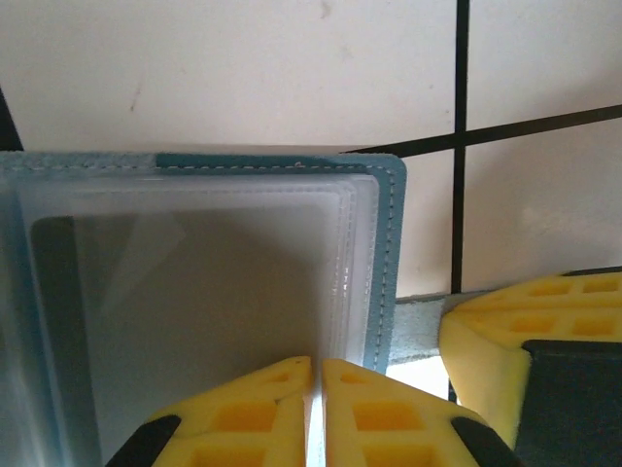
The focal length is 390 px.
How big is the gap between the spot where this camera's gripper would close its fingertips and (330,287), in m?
0.022

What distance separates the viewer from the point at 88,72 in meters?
0.070

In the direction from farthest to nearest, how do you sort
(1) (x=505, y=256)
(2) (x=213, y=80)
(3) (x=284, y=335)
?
1. (1) (x=505, y=256)
2. (3) (x=284, y=335)
3. (2) (x=213, y=80)

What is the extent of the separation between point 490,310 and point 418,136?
5.3 centimetres

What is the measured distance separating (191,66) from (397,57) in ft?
0.153

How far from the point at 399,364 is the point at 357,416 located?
5.5cm

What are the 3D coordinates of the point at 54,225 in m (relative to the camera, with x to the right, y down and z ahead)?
(-0.050, -0.002, 0.075)

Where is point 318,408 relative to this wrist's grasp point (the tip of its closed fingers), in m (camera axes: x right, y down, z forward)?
(0.001, 0.012, 0.010)

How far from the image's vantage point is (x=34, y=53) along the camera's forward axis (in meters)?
0.066

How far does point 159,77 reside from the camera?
0.242 feet

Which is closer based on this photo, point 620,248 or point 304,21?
point 304,21

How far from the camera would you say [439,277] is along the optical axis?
0.376 ft

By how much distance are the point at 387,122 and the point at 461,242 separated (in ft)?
0.145

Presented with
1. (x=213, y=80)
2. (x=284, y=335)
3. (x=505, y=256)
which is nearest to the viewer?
(x=213, y=80)

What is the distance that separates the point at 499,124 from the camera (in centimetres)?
10.5

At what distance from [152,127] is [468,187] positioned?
0.083 m

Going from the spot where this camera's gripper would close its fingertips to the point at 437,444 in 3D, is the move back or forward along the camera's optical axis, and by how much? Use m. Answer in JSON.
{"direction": "back", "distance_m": 0.037}

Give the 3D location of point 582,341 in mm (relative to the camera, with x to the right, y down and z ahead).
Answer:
(56, 22, 78)

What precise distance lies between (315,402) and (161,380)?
4.0 centimetres

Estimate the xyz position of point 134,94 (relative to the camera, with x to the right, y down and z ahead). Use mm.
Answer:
(-34, -27, 73)

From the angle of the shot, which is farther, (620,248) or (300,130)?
(620,248)

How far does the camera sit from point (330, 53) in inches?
3.30

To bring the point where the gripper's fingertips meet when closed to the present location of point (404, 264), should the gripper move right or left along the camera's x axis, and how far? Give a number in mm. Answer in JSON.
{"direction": "right", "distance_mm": 26}

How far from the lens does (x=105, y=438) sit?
0.091 meters

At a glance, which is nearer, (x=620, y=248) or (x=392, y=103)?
(x=392, y=103)

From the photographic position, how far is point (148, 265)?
83 mm

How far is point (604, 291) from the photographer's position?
0.324 ft
